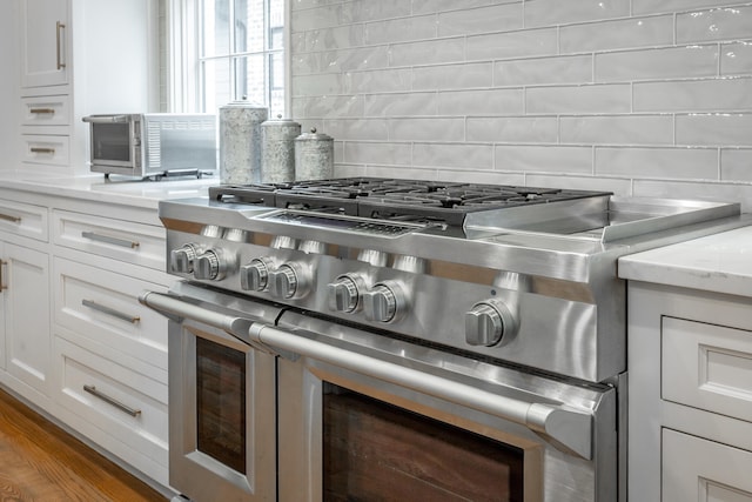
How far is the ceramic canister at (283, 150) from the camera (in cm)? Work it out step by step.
Edges: (280, 116), (280, 183)
Actual size ≈ 21.0 cm
Apparent size = 183 - 116 = 67 px
Focal length ≈ 810 px
Depth = focal length · actual size / apparent size = 810 · 21.0 / 67 = 253.9 cm
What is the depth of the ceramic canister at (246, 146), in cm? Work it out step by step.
Edges: (244, 97), (244, 184)
Actual size ≈ 28.3 cm
Apparent size = 184 - 97 = 87 px
Depth = focal length · actual size / apparent size = 810 · 28.3 / 87 = 263.5 cm
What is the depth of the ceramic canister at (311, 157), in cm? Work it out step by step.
Edges: (313, 127), (313, 180)
Actual size ≈ 16.1 cm
Apparent size = 180 - 127 = 53 px
Depth = focal length · actual size / apparent size = 810 · 16.1 / 53 = 246.1 cm
